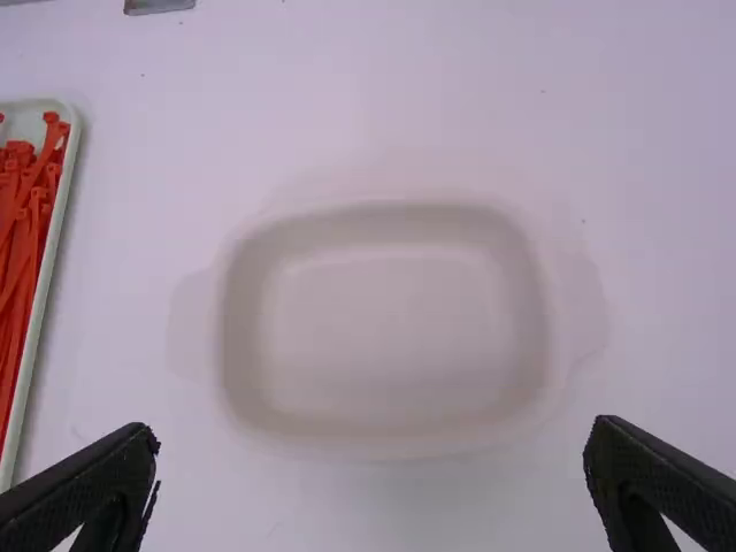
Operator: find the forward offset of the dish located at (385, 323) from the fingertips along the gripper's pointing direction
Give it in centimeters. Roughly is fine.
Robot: about 17 centimeters
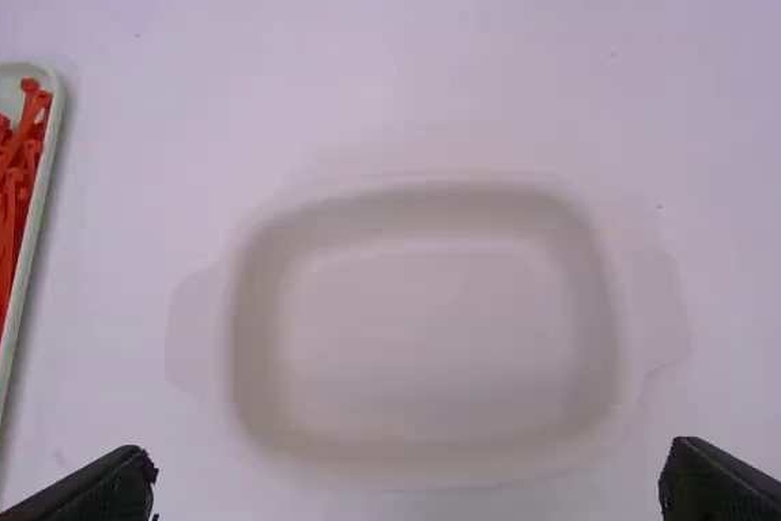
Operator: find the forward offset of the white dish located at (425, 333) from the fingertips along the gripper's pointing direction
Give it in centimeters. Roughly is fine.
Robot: about 17 centimeters
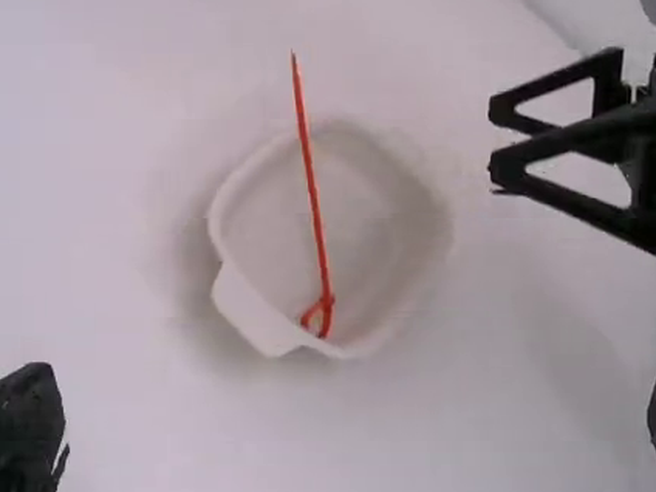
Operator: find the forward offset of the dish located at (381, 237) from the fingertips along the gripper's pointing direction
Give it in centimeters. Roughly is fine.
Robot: about 33 centimeters
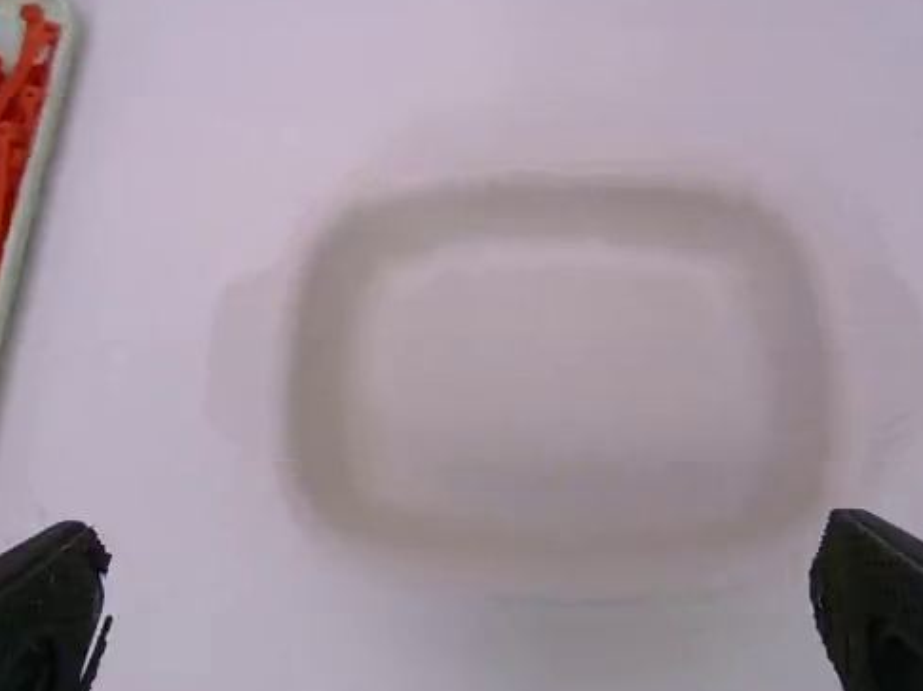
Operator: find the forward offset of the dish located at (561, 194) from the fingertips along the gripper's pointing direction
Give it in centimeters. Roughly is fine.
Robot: about 19 centimeters
